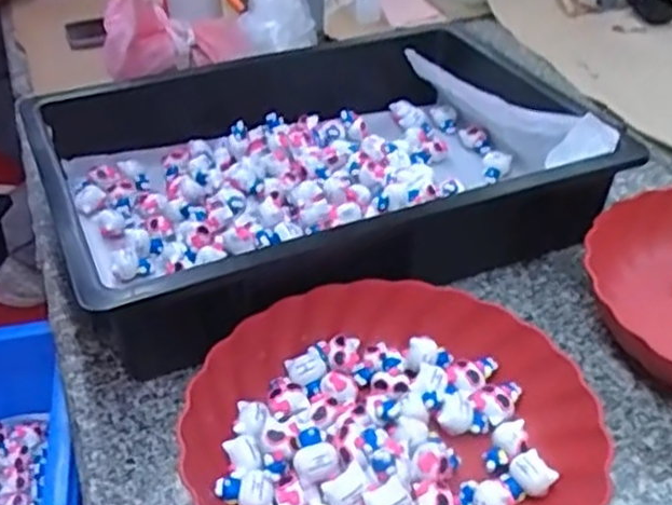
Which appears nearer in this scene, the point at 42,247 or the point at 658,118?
the point at 42,247

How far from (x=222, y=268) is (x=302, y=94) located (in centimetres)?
33.8

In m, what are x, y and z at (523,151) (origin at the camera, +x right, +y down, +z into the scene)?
(0.173, -0.093, 0.694)

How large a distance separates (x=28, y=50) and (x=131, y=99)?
1.577ft

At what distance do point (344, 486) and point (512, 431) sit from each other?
0.383 feet

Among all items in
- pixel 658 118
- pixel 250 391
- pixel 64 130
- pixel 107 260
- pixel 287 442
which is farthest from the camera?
pixel 658 118

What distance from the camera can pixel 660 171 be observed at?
744 millimetres

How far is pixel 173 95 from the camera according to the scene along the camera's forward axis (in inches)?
28.78

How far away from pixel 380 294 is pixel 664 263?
256 mm

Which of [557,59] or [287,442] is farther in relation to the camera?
[557,59]

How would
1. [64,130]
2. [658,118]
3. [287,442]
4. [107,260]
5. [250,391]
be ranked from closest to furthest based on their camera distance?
[287,442]
[250,391]
[107,260]
[64,130]
[658,118]

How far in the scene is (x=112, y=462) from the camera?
1.578 feet

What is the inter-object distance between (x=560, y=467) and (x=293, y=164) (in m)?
0.355

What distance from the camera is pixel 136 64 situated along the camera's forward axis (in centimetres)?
78.1

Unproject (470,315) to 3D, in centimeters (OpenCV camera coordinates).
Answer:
(9.4, 4.4, 52.5)

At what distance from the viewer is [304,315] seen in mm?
532

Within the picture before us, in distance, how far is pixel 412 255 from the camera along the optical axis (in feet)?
1.793

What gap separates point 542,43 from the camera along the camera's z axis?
38.46 inches

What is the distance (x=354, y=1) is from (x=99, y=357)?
2.061ft

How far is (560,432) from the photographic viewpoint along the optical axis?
1.536ft

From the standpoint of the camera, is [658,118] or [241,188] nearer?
[241,188]

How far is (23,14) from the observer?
109.9cm

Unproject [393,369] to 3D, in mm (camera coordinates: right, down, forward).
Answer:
(39, 79, 505)
